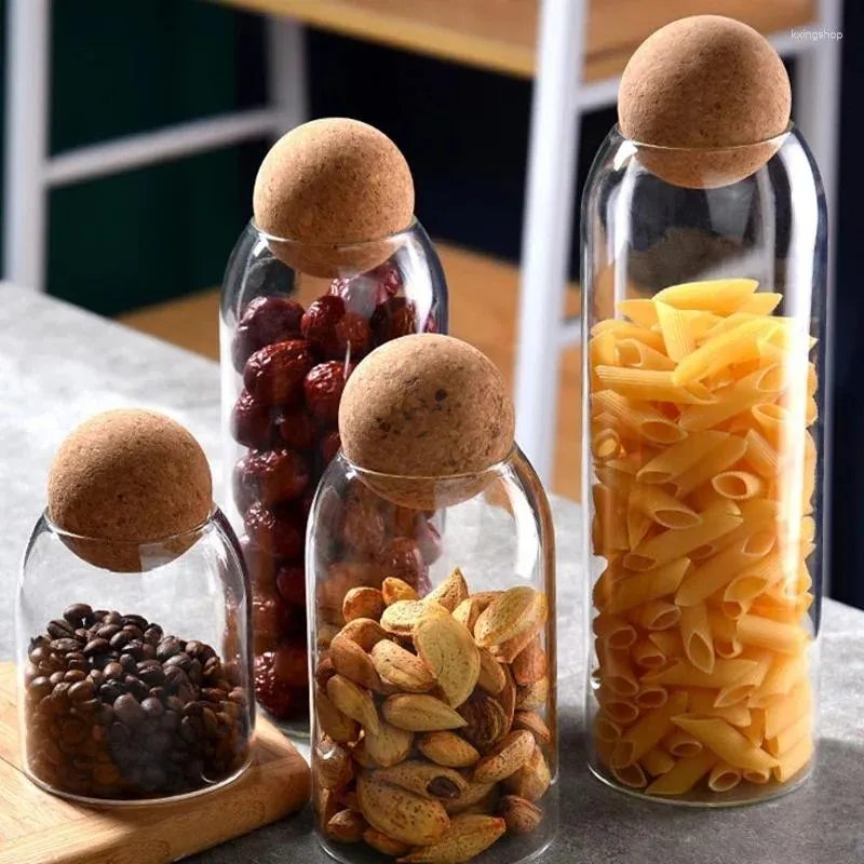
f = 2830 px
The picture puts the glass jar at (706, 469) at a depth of 996 mm.
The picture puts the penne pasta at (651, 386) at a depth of 998 mm.
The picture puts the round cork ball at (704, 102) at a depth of 985 mm.
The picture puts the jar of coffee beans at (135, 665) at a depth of 999 mm.
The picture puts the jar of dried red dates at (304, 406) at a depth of 1050 mm.
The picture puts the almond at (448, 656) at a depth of 954 mm.
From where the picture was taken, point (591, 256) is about 1039 mm away.
